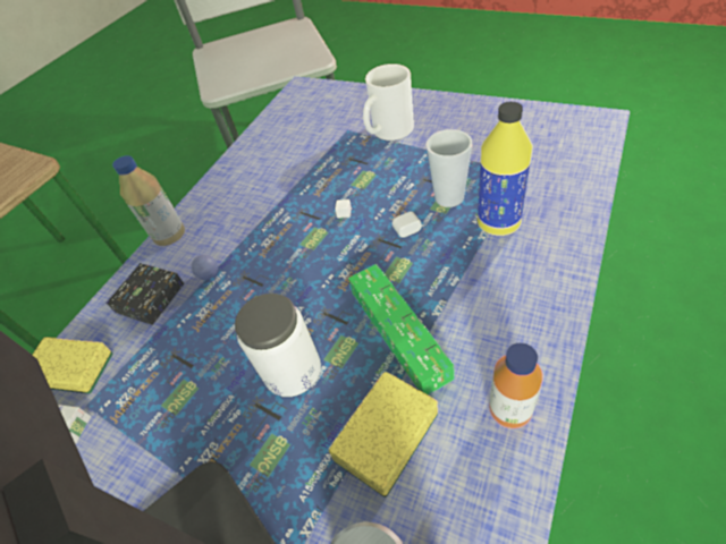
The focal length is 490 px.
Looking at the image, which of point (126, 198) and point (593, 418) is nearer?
point (126, 198)

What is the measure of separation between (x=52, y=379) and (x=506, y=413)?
1.915 ft

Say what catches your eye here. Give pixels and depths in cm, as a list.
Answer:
- jar [278, 343]: 52.8 cm
- plug [406, 223]: 74.9 cm
- bottle [504, 172]: 64.7 cm
- cup [449, 168]: 72.2 cm

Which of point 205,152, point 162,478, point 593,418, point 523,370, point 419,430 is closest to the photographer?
point 523,370

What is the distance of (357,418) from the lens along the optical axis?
551 mm

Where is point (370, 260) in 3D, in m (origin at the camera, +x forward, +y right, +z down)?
(0.743, 0.011, -0.018)

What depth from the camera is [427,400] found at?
0.553 meters

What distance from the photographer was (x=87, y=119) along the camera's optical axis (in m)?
2.471

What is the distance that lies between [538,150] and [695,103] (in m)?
1.481

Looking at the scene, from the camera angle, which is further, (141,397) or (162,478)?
(141,397)

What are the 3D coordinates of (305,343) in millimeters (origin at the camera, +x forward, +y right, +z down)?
(568, -67, 84)

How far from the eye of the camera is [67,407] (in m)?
0.620

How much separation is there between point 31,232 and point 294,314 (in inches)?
74.69

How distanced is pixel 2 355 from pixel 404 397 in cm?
40.0

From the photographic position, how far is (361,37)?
2.615 metres

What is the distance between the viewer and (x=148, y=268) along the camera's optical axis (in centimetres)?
76.1

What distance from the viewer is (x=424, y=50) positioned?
243.3cm

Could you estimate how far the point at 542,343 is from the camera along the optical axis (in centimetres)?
61.5
